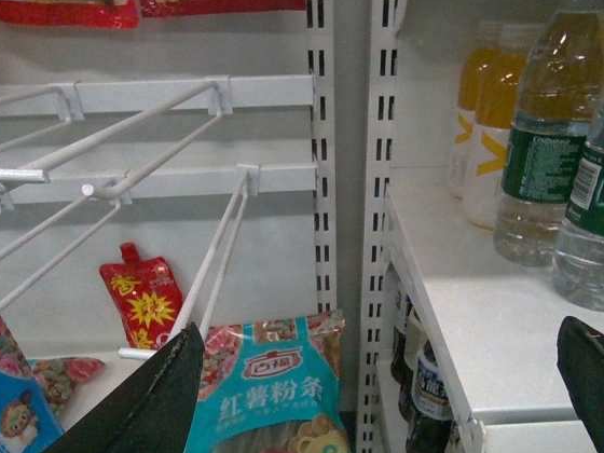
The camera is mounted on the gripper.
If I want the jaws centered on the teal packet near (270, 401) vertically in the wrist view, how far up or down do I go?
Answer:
down 326 millimetres
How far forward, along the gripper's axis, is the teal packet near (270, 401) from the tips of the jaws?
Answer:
257 millimetres
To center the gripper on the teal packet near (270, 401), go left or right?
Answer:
left
